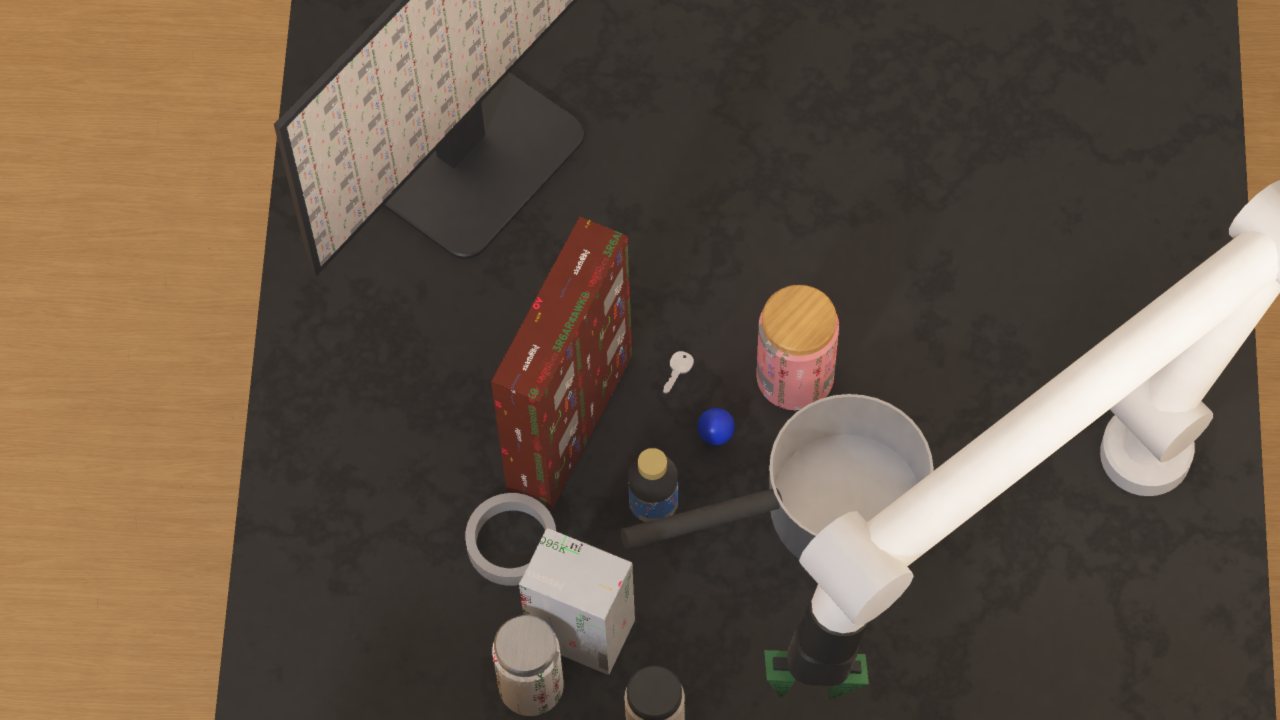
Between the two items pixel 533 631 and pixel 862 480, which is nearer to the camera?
pixel 533 631

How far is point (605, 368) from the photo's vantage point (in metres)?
3.16

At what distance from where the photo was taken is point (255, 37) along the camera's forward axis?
168.09 inches

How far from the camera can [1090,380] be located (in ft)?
9.29

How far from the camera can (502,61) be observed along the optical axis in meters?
3.26

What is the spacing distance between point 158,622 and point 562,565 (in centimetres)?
107.1

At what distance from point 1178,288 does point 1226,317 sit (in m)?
0.06

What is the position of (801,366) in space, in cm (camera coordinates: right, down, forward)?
(16.9, 0.7, 312.2)

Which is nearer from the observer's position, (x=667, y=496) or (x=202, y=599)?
(x=667, y=496)

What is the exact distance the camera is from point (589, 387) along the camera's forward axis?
122.77 inches

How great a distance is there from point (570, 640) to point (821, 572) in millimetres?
367

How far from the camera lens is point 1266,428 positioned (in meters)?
3.98

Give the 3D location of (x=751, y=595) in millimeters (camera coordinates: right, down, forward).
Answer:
(117, 248, 3136)

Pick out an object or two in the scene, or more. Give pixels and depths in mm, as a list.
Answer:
- box (580, 598): 2962 mm

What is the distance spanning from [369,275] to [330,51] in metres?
0.30

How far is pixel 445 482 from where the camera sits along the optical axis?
10.491 feet

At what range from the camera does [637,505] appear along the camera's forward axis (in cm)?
312.9

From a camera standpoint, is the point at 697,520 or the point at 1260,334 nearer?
the point at 697,520
